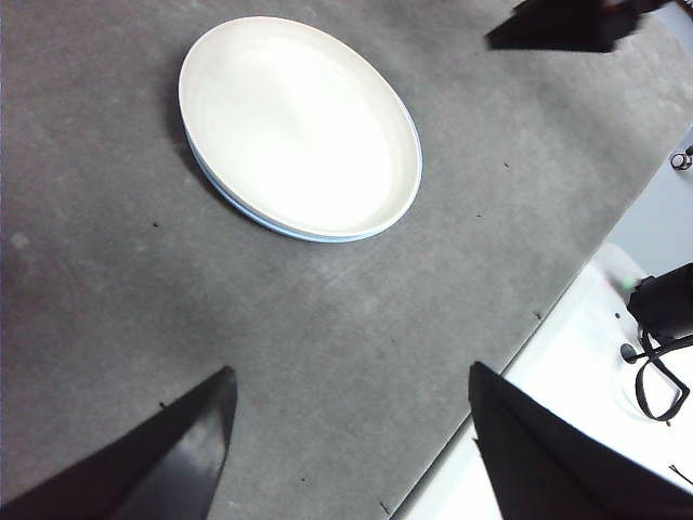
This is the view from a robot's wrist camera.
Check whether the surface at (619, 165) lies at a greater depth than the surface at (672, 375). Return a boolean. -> true
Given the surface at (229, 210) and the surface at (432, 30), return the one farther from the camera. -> The surface at (432, 30), by depth.
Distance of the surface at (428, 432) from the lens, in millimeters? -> Roughly 363 mm.
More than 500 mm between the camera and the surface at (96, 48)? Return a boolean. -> false
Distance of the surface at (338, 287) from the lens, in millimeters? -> The surface at (338, 287) sits about 381 mm away.
